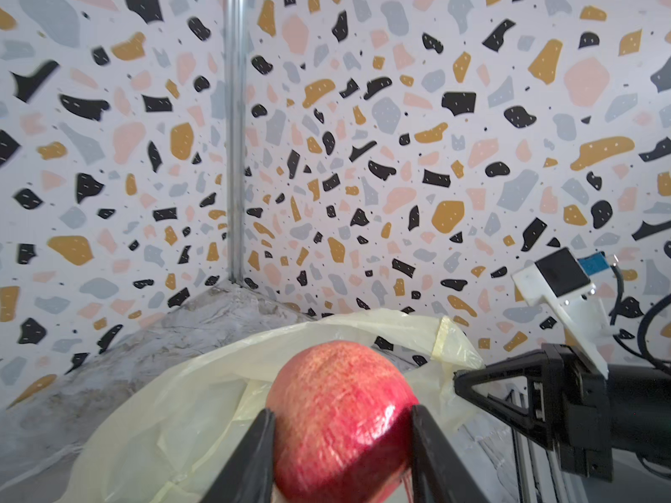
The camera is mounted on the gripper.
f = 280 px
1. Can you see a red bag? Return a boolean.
False
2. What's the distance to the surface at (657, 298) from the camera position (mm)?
459 millimetres
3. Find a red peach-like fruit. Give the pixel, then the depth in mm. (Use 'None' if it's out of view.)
(340, 393), 84 millimetres
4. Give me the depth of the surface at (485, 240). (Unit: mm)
542 millimetres
